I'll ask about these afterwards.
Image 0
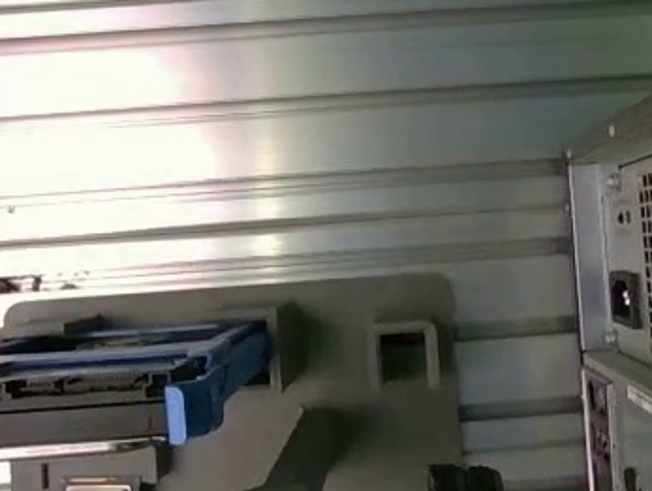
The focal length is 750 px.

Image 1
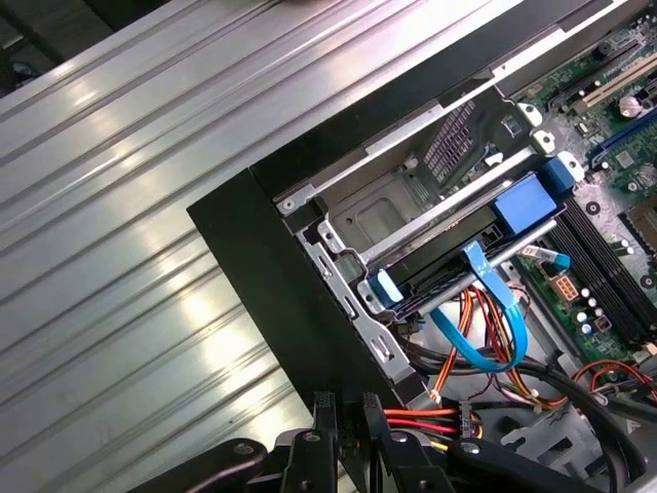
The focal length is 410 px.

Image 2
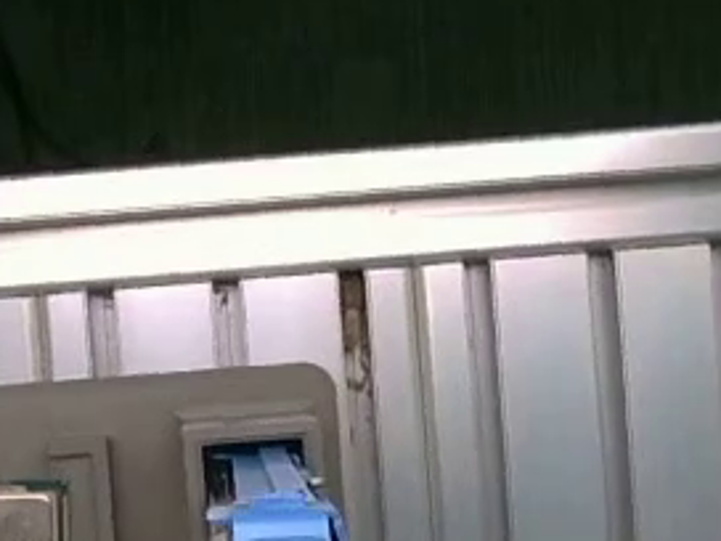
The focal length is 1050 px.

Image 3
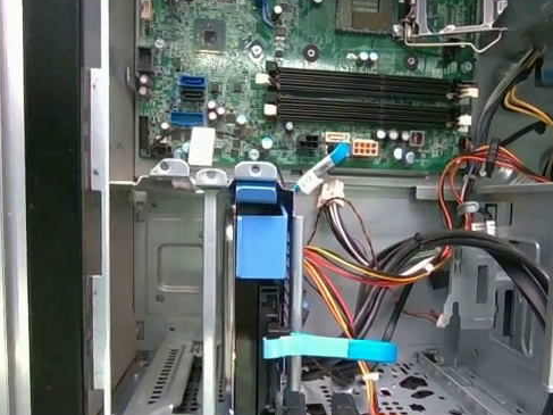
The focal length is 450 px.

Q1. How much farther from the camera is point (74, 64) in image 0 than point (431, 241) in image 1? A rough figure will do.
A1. 18 cm

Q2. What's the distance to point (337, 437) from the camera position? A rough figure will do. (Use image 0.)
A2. 37 cm

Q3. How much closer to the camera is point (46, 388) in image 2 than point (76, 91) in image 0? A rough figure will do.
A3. 7 cm

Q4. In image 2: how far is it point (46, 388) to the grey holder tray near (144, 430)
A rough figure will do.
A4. 3 cm

